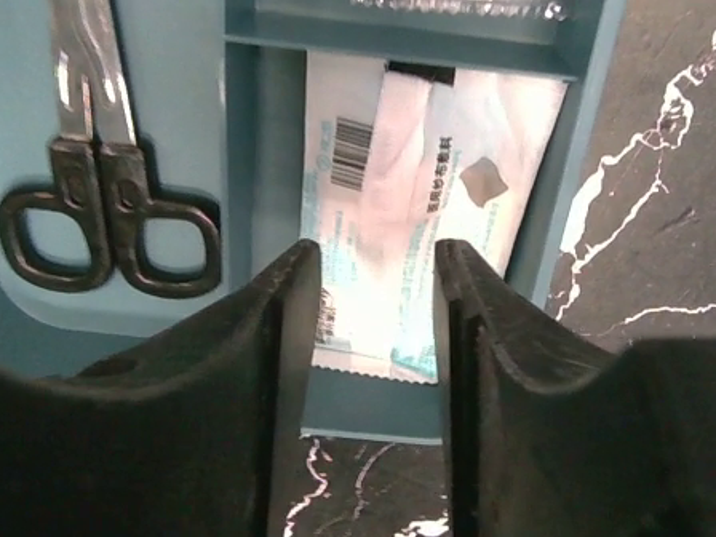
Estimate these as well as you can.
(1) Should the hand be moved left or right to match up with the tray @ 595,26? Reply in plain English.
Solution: Right, that's it.
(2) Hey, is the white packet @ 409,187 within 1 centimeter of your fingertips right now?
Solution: No
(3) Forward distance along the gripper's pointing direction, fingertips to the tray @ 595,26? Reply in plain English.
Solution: Approximately 1.9 centimeters.
